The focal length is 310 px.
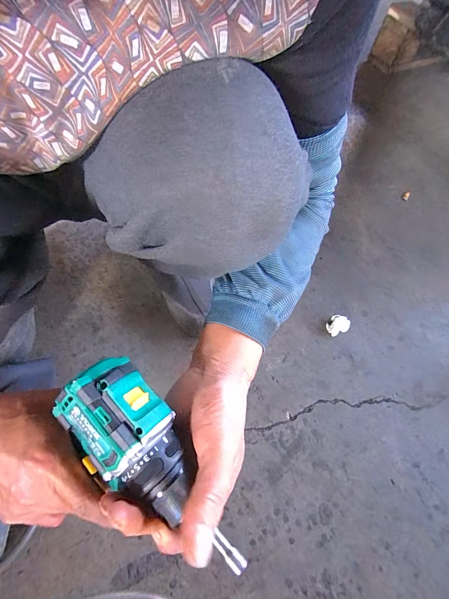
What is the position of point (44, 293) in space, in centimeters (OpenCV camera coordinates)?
(-33.1, -1.2, 56.9)

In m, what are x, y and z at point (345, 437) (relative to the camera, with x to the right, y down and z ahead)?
(0.199, 0.227, 0.510)

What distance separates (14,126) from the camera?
20.9 cm

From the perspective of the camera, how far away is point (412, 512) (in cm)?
46.5

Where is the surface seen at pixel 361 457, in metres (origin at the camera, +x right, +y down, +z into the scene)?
(0.220, 0.253, 0.497)

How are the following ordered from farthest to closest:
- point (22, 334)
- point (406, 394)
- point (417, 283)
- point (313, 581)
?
1. point (417, 283)
2. point (406, 394)
3. point (22, 334)
4. point (313, 581)

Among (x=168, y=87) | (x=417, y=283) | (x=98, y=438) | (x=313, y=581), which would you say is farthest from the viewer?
(x=417, y=283)

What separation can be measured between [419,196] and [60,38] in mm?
884

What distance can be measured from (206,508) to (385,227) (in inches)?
29.46

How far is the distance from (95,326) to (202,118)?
47.2cm

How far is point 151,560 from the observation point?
0.405 meters

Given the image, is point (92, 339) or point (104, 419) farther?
point (92, 339)

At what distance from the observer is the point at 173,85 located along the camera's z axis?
17.0 cm

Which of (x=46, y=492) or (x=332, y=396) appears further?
(x=332, y=396)

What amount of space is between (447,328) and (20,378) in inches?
30.45

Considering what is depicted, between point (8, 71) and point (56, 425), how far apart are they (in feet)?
0.793

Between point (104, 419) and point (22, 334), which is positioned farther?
point (22, 334)

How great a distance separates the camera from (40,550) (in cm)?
39.7

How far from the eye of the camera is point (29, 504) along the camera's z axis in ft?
0.758

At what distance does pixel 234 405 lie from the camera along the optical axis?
259mm

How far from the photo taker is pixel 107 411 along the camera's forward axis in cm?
22.1

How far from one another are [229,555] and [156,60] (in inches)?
12.77

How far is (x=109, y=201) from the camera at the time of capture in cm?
23.2
